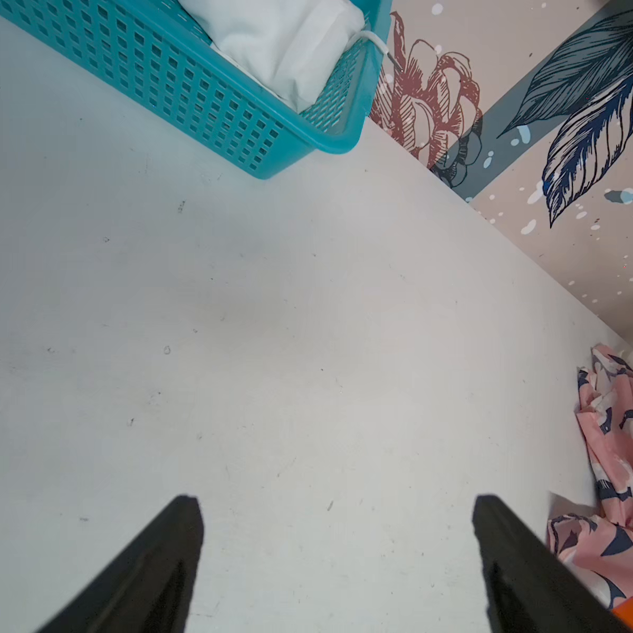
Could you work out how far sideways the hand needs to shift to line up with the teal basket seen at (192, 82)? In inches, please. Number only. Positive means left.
4.0
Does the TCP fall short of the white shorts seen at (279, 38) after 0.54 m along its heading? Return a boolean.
false
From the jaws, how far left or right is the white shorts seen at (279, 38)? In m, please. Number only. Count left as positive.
0.058
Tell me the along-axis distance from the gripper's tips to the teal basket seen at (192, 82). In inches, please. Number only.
8.6
